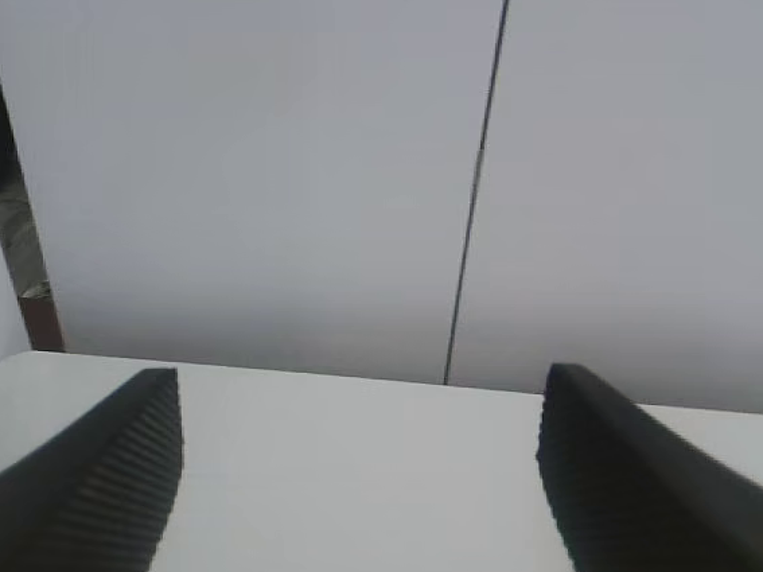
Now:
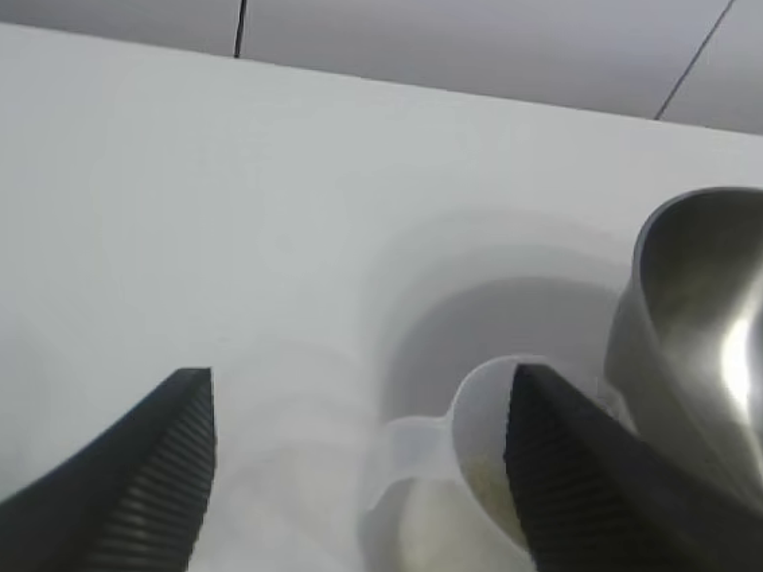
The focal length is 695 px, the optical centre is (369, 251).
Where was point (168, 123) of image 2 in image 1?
[407, 453]
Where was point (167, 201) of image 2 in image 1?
[407, 532]
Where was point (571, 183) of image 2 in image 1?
hidden
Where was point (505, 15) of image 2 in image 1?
[685, 322]
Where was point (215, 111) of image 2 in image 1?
[440, 437]
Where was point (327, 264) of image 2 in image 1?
out of view
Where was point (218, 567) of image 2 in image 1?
out of view
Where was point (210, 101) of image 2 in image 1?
[436, 427]
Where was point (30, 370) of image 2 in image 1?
out of view
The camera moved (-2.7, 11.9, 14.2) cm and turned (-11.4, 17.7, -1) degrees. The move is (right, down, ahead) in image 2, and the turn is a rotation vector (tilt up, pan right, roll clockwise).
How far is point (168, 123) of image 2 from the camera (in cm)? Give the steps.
Match in image 1: (407, 453)
Lens distortion: small
With the camera's turn undone = (407, 453) rotated by (11.4, -17.7, 1) degrees = (188, 311)
Disparity in y = 311 - 123 = 188 px
Pixels from centre = 311 - 251 = 60 px
Depth = (focal length × move down - pixels from centre × move ahead) / disparity = (695 × 11.9 - 60 × 14.2) / 188 = (8270.5 - 852) / 188 = 7418.5 / 188 = 39.5 cm
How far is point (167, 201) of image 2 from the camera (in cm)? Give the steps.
Match in image 1: (407, 532)
Lens distortion: small
With the camera's turn undone = (407, 532) rotated by (11.4, -17.7, 1) degrees = (188, 385)
Disparity in y = 385 - 201 = 184 px
Pixels from centre = 385 - 251 = 134 px
Depth = (focal length × move down - pixels from centre × move ahead) / disparity = (695 × 11.9 - 134 × 14.2) / 184 = (8270.5 - 1902.8) / 184 = 6367.7 / 184 = 34.6 cm
